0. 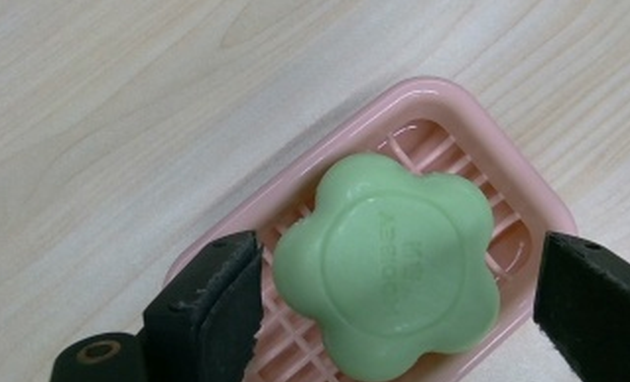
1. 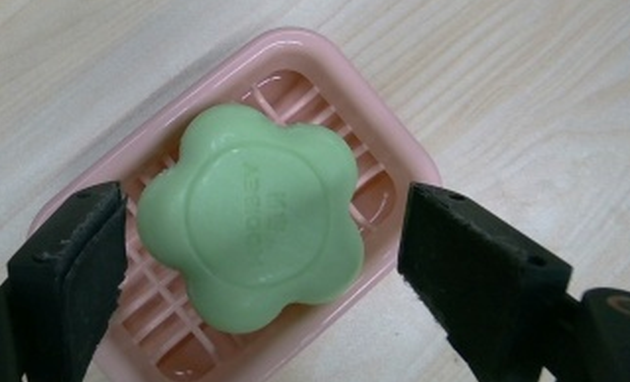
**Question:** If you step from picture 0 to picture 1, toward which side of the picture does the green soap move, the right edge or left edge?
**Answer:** Left edge.

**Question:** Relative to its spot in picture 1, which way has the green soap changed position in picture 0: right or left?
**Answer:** Right.

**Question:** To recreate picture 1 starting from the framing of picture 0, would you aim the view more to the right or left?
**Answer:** Right.

